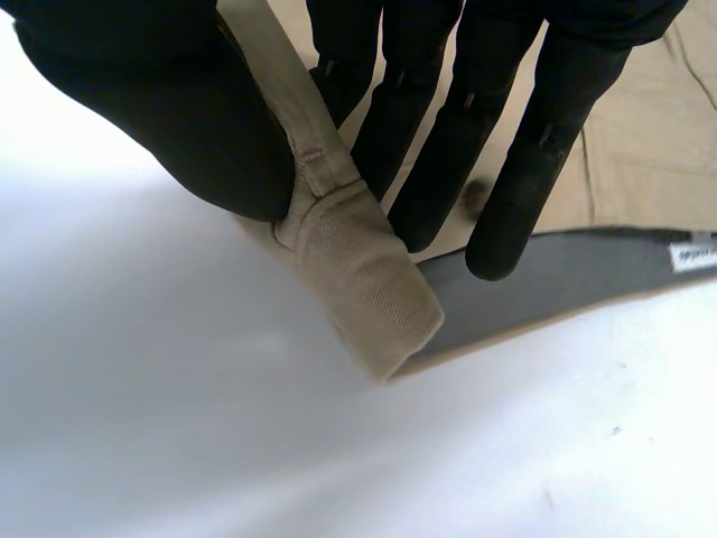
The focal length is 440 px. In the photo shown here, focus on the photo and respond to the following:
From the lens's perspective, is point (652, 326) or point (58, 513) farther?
point (652, 326)

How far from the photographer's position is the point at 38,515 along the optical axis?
176 mm

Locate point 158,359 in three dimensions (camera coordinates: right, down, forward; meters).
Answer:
(-0.085, 0.041, 0.190)

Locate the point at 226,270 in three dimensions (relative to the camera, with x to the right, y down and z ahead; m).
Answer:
(-0.058, 0.002, 0.201)

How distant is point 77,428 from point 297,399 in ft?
0.30

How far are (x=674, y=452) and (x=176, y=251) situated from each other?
0.28 meters

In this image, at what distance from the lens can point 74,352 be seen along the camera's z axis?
0.606 ft

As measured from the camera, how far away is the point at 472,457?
21.3 centimetres

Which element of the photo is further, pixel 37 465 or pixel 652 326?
pixel 652 326

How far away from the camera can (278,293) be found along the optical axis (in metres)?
0.20

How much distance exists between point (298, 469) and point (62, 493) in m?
0.10

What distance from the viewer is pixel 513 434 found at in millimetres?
219

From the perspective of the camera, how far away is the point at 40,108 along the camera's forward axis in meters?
0.19

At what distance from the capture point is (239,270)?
20.2 cm

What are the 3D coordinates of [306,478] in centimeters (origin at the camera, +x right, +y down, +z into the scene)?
(-2.2, 9.5, 19.6)

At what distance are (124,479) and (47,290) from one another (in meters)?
0.09

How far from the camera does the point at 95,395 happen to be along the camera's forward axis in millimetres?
184

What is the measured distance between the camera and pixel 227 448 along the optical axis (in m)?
0.19

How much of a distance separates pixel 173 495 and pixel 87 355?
6.9cm

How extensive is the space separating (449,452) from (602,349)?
101 mm
